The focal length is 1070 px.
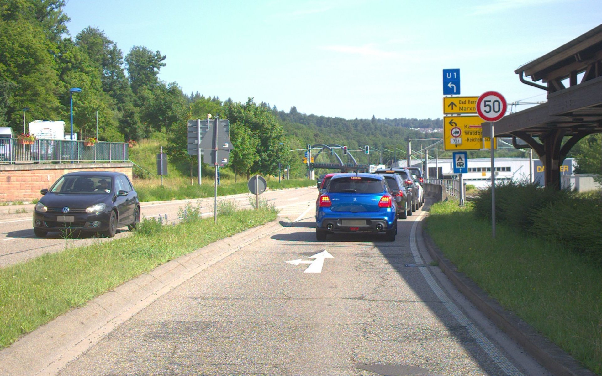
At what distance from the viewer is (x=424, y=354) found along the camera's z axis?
28.4 ft

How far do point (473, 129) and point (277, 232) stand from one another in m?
13.3

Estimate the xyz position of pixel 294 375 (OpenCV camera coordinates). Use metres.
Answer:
(-0.03, 1.36, 7.72)

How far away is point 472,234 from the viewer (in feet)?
71.9

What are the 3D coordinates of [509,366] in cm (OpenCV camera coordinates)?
(159, 137, 812)

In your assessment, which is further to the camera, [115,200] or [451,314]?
[115,200]

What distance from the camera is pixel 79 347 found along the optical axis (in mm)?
8853

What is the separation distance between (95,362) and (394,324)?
3.29 meters

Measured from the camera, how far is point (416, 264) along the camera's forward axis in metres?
17.3

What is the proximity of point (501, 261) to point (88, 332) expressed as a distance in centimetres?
715

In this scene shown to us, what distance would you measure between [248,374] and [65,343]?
1827 millimetres

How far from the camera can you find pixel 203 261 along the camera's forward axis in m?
16.5

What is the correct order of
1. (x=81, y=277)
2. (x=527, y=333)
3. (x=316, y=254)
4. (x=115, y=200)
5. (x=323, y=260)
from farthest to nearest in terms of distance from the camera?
1. (x=115, y=200)
2. (x=316, y=254)
3. (x=323, y=260)
4. (x=81, y=277)
5. (x=527, y=333)

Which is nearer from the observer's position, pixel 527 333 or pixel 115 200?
pixel 527 333

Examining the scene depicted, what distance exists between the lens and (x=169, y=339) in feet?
30.2

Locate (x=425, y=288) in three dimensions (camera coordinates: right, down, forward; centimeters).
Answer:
(161, 132, 1367)

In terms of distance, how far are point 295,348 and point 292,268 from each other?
723 centimetres

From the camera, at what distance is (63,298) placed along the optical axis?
10.4m

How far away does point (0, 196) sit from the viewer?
3902 cm

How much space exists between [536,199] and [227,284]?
967cm

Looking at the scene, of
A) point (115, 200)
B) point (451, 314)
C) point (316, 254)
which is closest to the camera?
point (451, 314)

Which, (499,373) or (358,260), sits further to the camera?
(358,260)

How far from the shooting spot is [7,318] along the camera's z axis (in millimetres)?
8629
